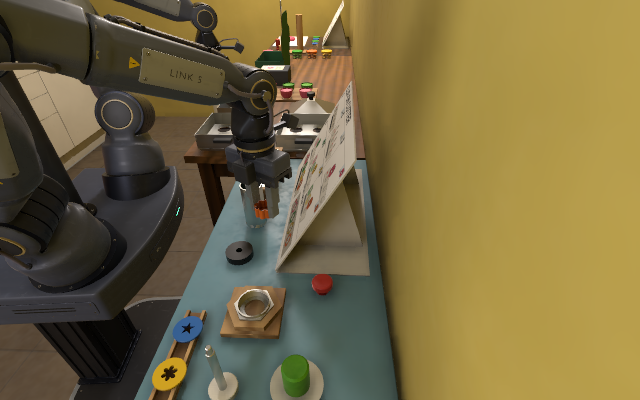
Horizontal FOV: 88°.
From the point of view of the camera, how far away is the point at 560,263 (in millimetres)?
151

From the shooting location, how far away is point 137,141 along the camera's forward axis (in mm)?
817

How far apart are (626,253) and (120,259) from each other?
2.428 ft

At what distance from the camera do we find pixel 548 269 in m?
0.160

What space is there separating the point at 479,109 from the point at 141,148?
80.1 centimetres

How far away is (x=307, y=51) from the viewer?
2123mm

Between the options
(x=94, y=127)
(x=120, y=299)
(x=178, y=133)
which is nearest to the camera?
(x=120, y=299)

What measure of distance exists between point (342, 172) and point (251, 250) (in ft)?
0.949

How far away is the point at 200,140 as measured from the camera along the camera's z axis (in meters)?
1.097

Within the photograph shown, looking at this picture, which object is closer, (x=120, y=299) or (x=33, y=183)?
(x=33, y=183)

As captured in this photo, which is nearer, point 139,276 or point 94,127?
point 139,276

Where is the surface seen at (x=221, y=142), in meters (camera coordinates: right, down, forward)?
(-0.318, -0.186, 1.073)

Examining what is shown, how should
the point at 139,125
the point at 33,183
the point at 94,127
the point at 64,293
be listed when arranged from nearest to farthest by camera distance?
the point at 33,183 → the point at 64,293 → the point at 139,125 → the point at 94,127

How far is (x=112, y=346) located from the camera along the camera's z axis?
102.6 cm

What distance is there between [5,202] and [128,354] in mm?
881

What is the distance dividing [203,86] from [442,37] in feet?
0.927

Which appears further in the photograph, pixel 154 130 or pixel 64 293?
pixel 154 130

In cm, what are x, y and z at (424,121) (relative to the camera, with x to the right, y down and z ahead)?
(12.2, -9.2, 38.8)

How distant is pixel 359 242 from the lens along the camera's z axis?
72.8cm

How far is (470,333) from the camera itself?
0.817ft

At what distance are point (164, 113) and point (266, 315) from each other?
347.7 cm

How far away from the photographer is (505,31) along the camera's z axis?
204mm

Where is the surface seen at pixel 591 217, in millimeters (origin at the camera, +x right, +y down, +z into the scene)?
(109, 7, 134)
